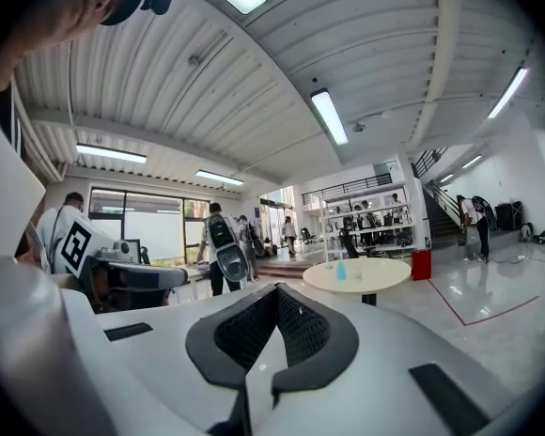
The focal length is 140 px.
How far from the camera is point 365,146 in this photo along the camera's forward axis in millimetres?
2699

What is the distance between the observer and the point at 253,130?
2.124 meters

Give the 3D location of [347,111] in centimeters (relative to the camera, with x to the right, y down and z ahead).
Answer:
(115.8, -166.7, 174.0)

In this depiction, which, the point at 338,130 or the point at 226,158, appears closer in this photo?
the point at 338,130

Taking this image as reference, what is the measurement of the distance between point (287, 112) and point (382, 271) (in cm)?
228.0

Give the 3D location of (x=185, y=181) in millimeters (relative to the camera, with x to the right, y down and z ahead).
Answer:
(-2554, -1054, 3740)

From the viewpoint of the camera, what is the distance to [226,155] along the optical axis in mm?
2785

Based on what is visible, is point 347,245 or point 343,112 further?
point 347,245

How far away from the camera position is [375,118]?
71.42 inches

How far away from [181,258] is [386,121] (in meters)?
6.046

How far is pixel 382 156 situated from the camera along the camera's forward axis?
2699mm

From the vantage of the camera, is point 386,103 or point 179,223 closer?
point 386,103

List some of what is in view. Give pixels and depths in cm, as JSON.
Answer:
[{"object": "table", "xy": [381, 275], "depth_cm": 90.5}]

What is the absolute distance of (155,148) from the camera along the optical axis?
2.067m

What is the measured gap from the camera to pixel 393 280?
2.479 ft

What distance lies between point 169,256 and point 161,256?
9.72 inches

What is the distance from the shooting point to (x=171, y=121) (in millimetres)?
1580

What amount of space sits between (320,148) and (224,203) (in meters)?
3.670
